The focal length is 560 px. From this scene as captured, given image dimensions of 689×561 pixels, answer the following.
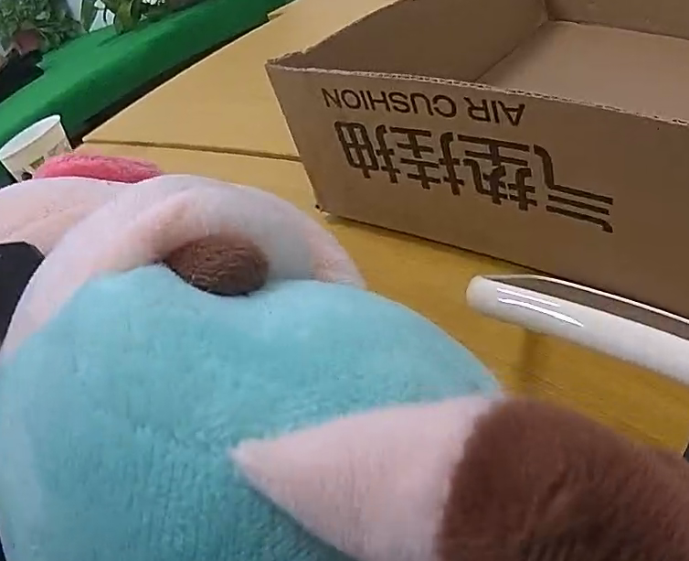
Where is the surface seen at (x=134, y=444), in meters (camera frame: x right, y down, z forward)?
(-0.025, 0.020, 0.063)

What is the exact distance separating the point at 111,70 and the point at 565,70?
957 millimetres

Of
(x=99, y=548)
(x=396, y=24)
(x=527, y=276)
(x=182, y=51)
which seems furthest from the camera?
(x=182, y=51)

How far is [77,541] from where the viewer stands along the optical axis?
0.061 m

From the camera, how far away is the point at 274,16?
83.4 cm

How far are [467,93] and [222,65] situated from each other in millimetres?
547

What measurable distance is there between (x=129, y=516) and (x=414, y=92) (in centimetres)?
18.6

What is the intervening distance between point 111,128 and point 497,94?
1.794 feet

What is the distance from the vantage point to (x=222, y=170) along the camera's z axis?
41.3 cm

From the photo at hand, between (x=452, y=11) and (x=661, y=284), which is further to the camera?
(x=452, y=11)

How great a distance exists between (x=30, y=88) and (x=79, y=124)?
399 millimetres

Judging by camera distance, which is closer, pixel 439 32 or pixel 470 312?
pixel 470 312

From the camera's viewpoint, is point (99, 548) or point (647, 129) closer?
point (99, 548)

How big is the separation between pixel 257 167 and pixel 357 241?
0.456 feet

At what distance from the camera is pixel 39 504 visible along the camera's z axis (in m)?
0.063

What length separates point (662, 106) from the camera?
0.309m

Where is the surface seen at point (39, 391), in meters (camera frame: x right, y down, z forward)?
(-0.041, 0.014, 0.067)

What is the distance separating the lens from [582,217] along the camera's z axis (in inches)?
7.71

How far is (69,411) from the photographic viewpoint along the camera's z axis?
6.5 centimetres

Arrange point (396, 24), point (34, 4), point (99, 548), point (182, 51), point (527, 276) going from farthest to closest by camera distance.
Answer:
point (34, 4) > point (182, 51) > point (396, 24) > point (527, 276) > point (99, 548)

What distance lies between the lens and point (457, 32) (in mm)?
366

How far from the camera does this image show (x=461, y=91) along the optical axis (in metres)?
0.193

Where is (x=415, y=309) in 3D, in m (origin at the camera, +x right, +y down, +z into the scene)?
(0.031, 0.012, 0.243)
